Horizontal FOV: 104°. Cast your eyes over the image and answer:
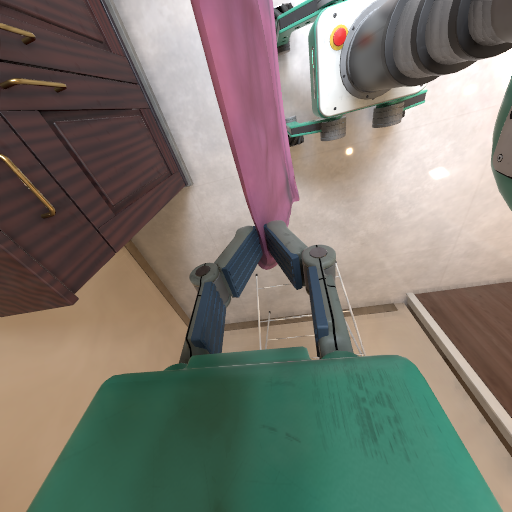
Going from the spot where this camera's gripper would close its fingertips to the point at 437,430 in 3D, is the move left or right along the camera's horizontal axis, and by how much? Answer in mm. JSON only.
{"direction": "right", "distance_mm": 22}

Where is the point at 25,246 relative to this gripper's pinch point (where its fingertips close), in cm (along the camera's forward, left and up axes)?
(27.4, 46.9, 1.3)

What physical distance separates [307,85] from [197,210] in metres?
0.859

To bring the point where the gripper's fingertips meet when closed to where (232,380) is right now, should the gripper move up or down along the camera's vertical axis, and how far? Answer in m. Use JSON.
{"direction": "down", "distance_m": 0.032}

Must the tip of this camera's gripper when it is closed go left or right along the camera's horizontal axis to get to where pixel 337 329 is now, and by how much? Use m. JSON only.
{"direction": "right", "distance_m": 0.022}

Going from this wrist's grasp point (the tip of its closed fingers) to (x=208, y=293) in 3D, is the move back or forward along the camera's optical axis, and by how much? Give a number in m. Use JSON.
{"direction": "back", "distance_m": 0.040}

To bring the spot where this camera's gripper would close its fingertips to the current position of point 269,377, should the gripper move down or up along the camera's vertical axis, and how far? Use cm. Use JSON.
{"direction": "down", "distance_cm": 3.1}

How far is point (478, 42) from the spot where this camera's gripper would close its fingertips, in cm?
43.2

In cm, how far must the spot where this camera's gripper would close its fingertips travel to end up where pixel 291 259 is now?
3.6

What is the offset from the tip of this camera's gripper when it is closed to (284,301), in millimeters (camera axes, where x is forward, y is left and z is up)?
(1639, -248, -410)

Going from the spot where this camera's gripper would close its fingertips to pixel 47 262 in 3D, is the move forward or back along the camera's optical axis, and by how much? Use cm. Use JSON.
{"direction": "forward", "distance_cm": 30.5}

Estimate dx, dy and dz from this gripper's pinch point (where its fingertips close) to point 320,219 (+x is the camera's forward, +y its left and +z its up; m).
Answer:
(1.151, -0.409, 0.228)

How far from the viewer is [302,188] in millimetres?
1165

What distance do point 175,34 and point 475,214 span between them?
1836 mm

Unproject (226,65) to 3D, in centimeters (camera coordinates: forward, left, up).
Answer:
(8.1, 1.2, 7.8)

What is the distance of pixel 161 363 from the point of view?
1.518 m

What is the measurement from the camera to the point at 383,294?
1.662 meters

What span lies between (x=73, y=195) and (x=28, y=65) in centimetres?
30.5

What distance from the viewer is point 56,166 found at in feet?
1.589

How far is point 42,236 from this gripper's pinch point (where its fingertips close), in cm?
55.9
